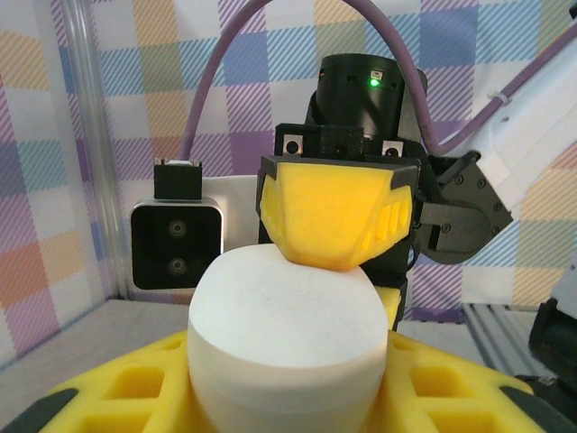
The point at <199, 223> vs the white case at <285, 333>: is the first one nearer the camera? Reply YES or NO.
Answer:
NO
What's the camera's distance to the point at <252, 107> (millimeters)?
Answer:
680
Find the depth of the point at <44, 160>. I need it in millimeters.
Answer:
648
